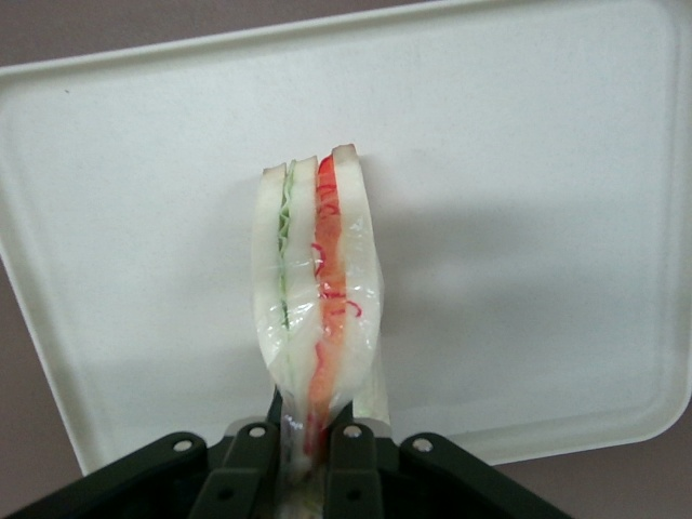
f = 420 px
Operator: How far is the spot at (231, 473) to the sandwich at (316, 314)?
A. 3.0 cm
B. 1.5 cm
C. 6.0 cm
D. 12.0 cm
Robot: C. 6.0 cm
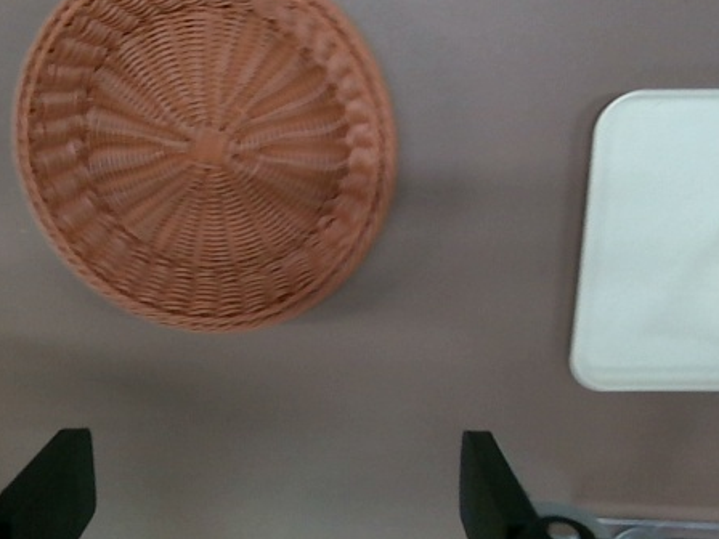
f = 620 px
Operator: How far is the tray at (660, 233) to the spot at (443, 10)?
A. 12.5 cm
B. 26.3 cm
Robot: B. 26.3 cm
